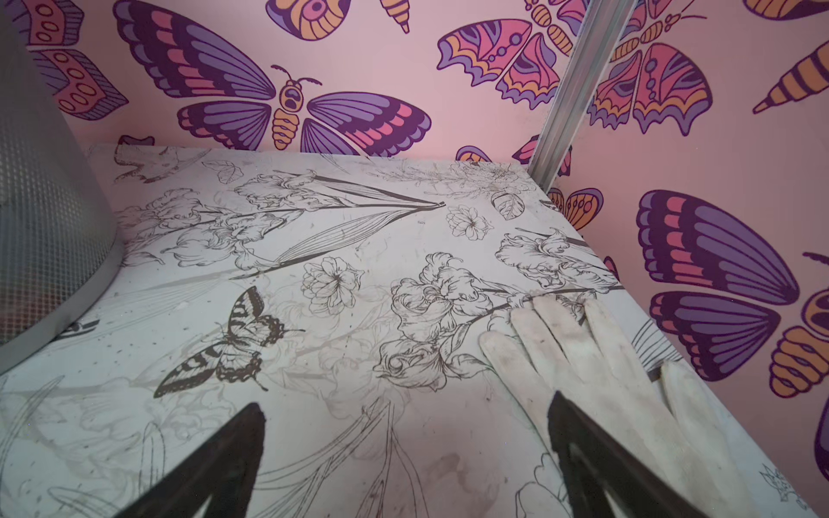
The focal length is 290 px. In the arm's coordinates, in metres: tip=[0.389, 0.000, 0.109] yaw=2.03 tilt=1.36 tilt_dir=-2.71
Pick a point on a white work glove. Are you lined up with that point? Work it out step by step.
White work glove: at (585, 365)
Spot straight below the gripper: (390, 507)
Offset right in the image ≈ 0.146 m
Offset up in the image ≈ 0.083 m
Image right, in the arm's axes = (cos(yaw), sin(yaw)) = (cos(2.03), sin(2.03)) = (-0.443, 0.896)
Image up, in the arm's axes = (-sin(yaw), cos(yaw)) = (-0.896, -0.443)
Move = offset right × image right + offset up × image up = 0.146 × (-0.443, 0.896) + 0.083 × (-0.896, -0.443) = (-0.139, 0.094) m
Target = tip + move = (0.389, 0.000) + (-0.139, 0.094) = (0.250, 0.094) m
Length of the move = √((-0.139)² + 0.094²) = 0.168 m
Lined up (within 0.02 m)? 0.168 ≥ 0.02, so no
